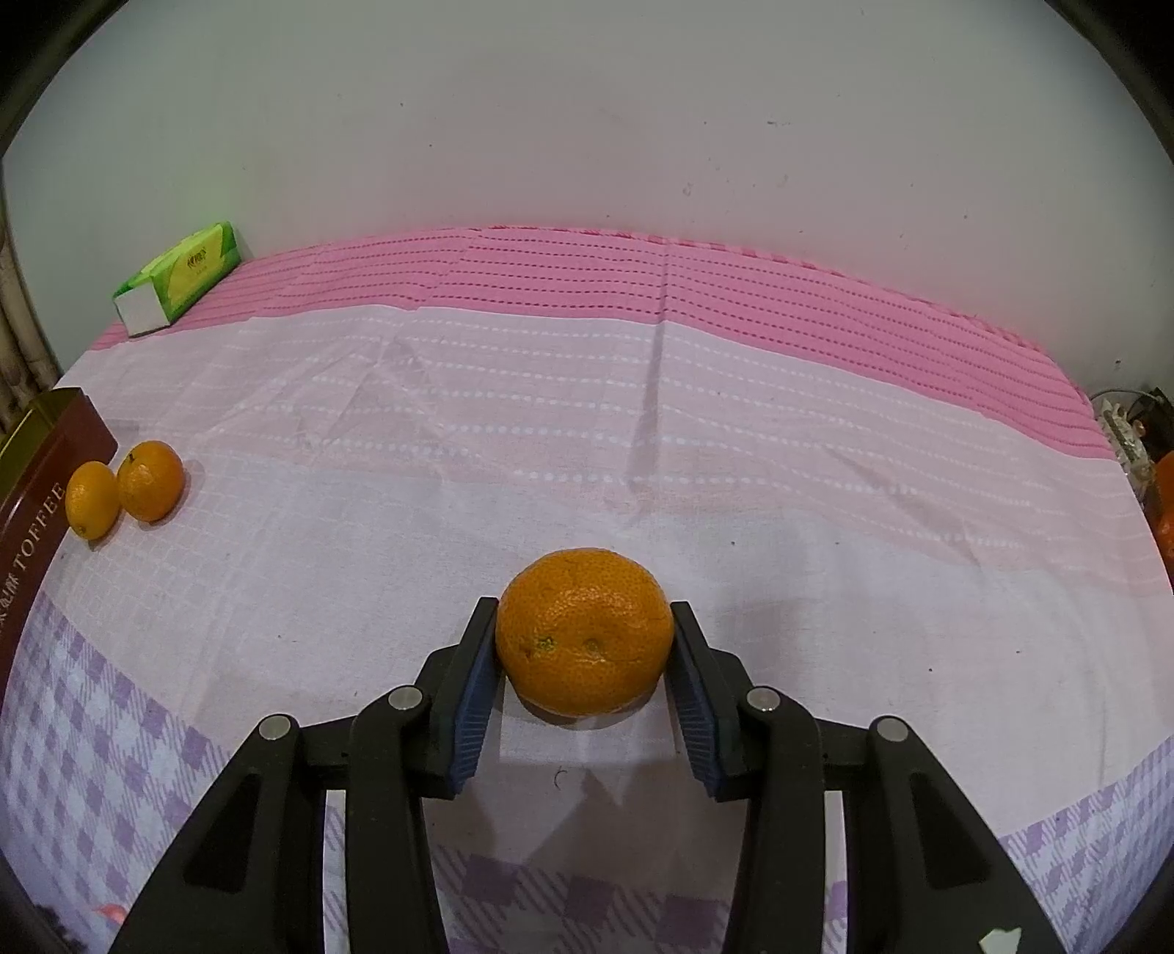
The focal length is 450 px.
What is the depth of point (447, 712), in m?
0.073
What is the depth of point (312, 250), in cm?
33.0
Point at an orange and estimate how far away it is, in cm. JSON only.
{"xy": [585, 621], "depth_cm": 9.3}
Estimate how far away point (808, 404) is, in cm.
19.6
